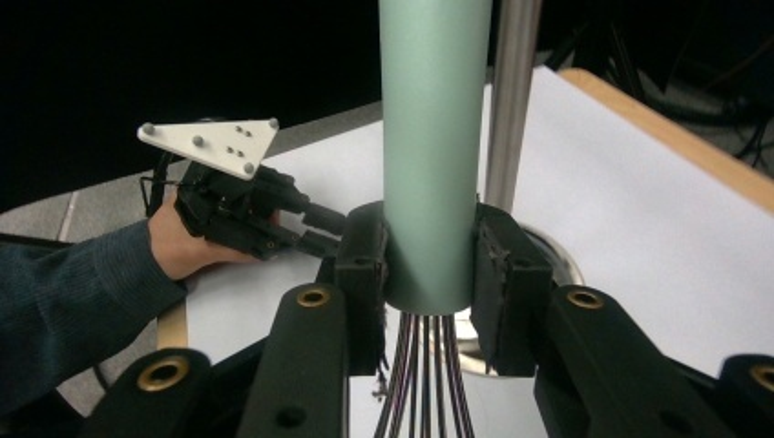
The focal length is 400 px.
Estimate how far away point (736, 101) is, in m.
1.31
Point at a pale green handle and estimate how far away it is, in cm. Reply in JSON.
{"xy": [433, 30], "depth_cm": 7.8}
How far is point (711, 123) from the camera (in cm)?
131.7
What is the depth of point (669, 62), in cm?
121.4
